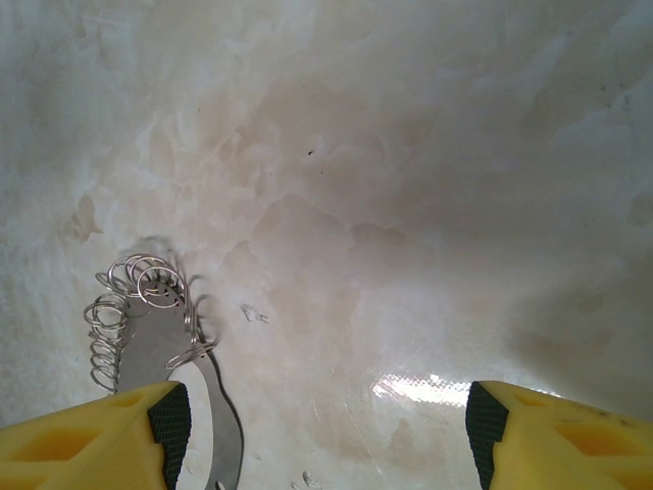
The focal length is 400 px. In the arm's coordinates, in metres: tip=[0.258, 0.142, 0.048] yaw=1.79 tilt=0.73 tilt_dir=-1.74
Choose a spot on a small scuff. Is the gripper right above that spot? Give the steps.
Small scuff: pixel (252, 315)
Going straight down, the gripper lands at: (410, 345)
Gap right in the image ≈ -0.072 m
Gap up in the image ≈ -0.007 m (measured in the arm's xy plane; from this camera angle, the point appears above the landing spot)
Image right, in the arm's axes = (cos(yaw), sin(yaw)) = (cos(1.79), sin(1.79)) = (-0.217, 0.976)
Image up, in the arm's axes = (-sin(yaw), cos(yaw)) = (-0.976, -0.217)
Move = gap right × image right + gap up × image up = -0.072 × (-0.217, 0.976) + (-0.007) × (-0.976, -0.217) = (0.022, -0.069) m
Goal = tip + move = (0.258, 0.142) + (0.022, -0.069) = (0.280, 0.073) m
Length of the move = √(0.022² + (-0.069)²) = 0.072 m
Lined up (within 0.02 m)? 0.072 ≥ 0.02, so no
